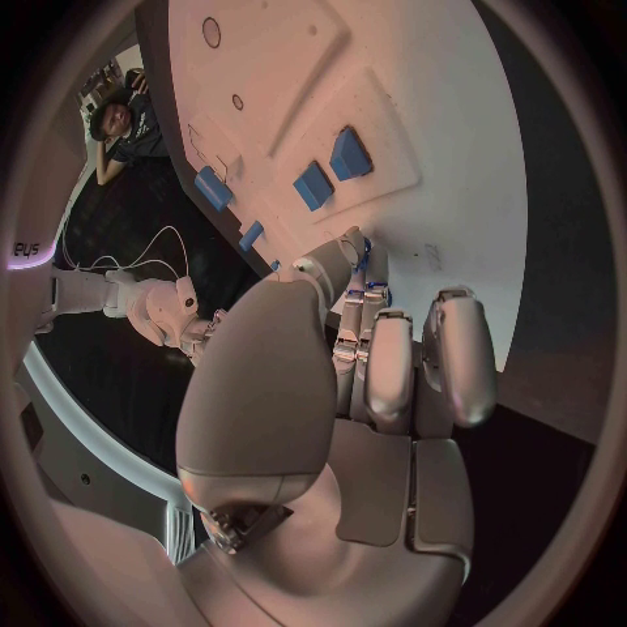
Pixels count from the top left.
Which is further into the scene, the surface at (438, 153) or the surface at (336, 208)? the surface at (336, 208)
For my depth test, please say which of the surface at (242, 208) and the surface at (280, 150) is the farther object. the surface at (242, 208)
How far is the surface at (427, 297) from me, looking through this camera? ~135 mm
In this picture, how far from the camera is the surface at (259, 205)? ~214 mm
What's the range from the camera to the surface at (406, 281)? ~141 mm
